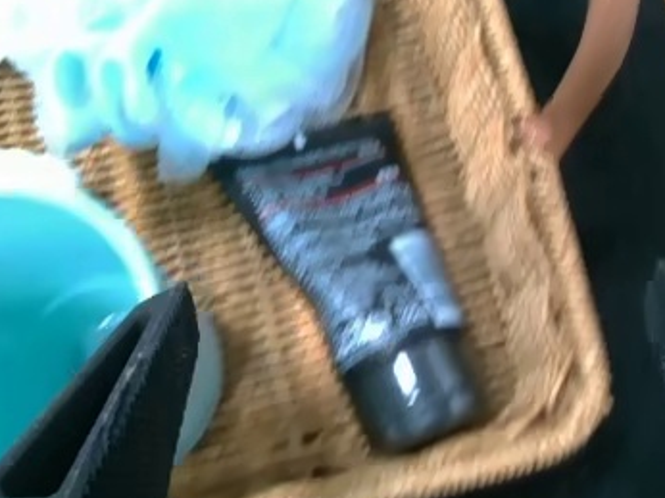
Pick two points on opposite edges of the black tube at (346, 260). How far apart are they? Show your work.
Actual size ≈ 11.8 cm
Endpoints: (303, 146), (417, 444)
Apparent size = √((417 − 303)² + (444 − 146)²) = 319 px
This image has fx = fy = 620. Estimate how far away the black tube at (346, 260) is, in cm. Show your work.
Distance from the camera = focal length × actual size / apparent size = 620 × 11.8 / 319 = 22.9 cm
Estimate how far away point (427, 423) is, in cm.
20.6
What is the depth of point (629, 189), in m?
0.274
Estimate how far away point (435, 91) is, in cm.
26.7
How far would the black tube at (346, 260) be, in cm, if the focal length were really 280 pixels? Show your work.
Distance from the camera = focal length × actual size / apparent size = 280 × 11.8 / 319 = 10.4 cm
